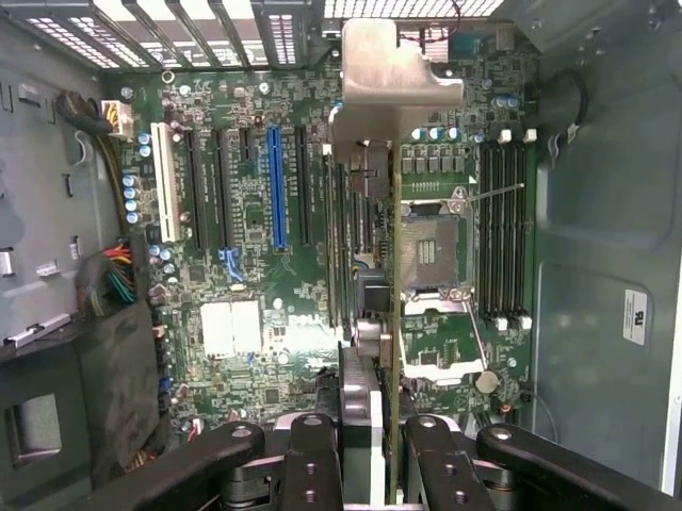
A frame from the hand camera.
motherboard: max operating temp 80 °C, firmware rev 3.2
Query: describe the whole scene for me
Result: The view looks into an open grey metal computer case with a green motherboard inside. Expansion slots, including a blue one and a white one, are on the left, and an open CPU socket sits between banks of memory slots on the right. A black gripper reaches up from the bottom edge, holding a card seen edge-on with a shiny metal bracket at its top, and bundled cables run along the left side.
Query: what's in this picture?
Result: A robot gripper over the inside of an open computer case, holding a card with a metal bracket above a green motherboard.
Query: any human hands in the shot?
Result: No, none visible.
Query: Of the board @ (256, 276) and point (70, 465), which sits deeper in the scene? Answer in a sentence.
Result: The board @ (256, 276) is further.
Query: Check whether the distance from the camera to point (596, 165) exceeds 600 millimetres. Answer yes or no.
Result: No
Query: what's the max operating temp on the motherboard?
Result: The motherboard's max operating temp is 80 °C.
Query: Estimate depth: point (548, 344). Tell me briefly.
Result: Somewhere near 332 millimetres.
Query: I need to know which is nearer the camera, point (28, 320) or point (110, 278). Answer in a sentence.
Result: I'd say point (28, 320).
